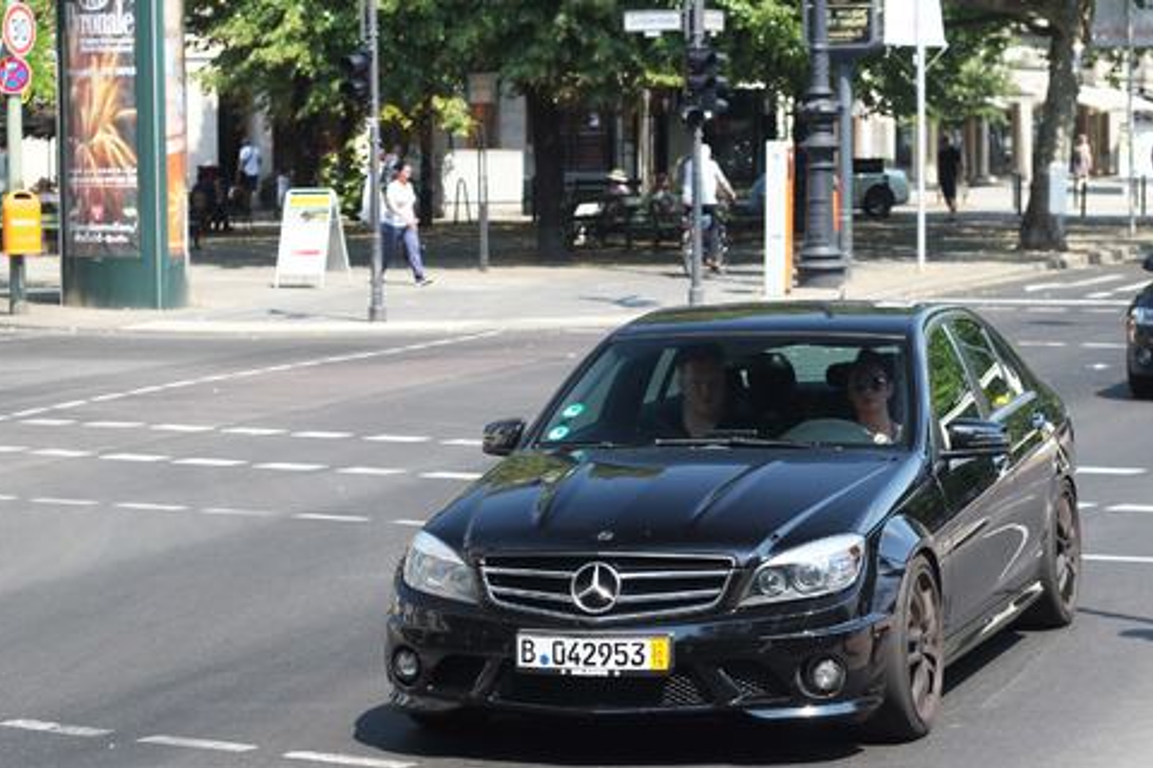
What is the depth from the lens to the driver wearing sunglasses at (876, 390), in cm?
956.2
